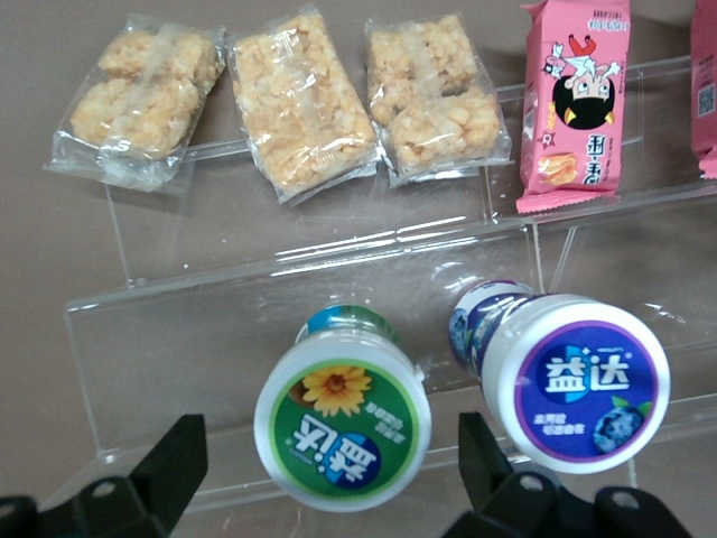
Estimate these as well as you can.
Check which of pixel [403, 159] and the blue-topped bottle located at [575, 381] is farther from the camera. Tell me briefly. -> Pixel [403, 159], it's more distant.
Pixel [34, 297] and pixel [403, 159]: distance? Tell me briefly. -> About 10.5 inches apart.
What's the camera's distance to pixel [121, 336]? Tell me briefly. -> Looks like 11.7 inches.
Ranking pixel [353, 460] and pixel [115, 335] by distance from the camera, which comes out farther? Tell me briefly. -> Pixel [115, 335] lies farther out.
How far from the camera would you say the green gum located at [342, 420] is? Tell me briefly. -> Close to 5.1 inches.
